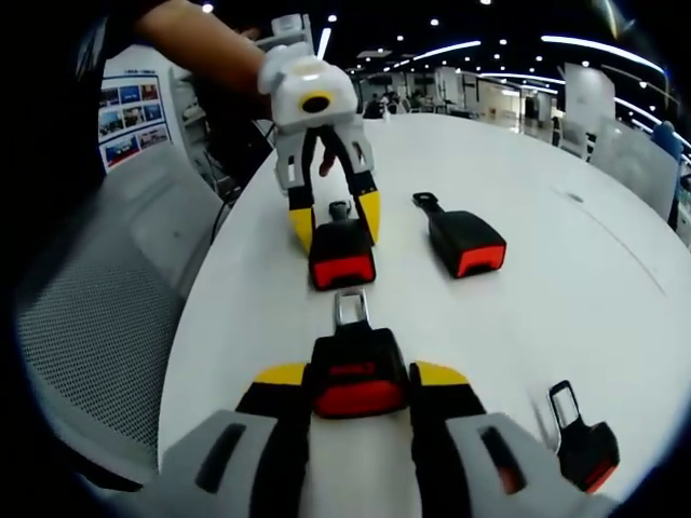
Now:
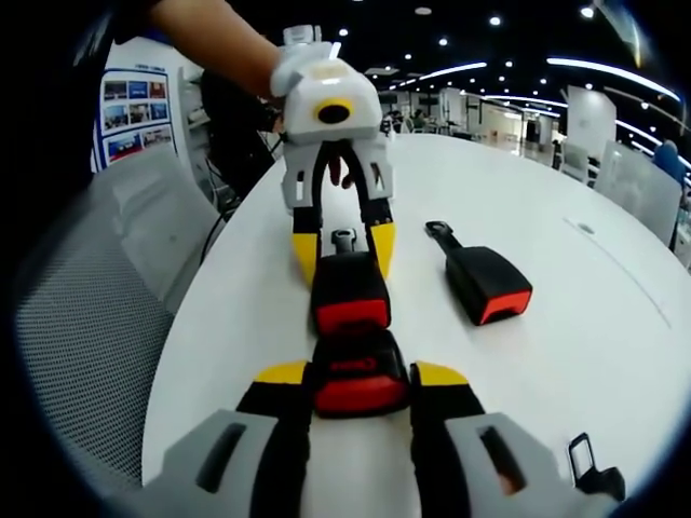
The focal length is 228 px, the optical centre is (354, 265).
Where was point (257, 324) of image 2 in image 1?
[262, 288]
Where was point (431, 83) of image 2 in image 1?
[425, 63]
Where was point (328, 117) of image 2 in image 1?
[311, 107]
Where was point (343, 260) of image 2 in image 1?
[336, 227]
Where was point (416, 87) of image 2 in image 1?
[410, 68]
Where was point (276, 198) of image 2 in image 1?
[273, 181]
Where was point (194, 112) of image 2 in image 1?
[188, 109]
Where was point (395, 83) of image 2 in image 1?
[389, 65]
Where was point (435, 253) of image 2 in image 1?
[420, 219]
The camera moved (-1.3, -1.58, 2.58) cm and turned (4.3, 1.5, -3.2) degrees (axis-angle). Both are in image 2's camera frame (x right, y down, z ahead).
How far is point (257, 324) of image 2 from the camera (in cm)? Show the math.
Same point in image 1: (262, 288)
Lens distortion: too large to triangulate
Depth by eye ≈ 16.5 cm
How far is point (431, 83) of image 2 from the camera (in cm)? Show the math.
Same point in image 1: (425, 63)
Lens distortion: too large to triangulate
Depth by eye ≈ 454.9 cm
